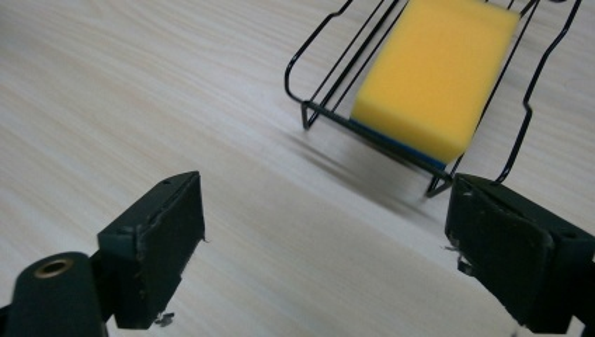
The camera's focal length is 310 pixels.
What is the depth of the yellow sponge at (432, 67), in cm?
18.4
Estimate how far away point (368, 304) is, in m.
0.203
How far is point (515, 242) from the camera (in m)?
0.068
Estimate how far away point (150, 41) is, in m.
0.287
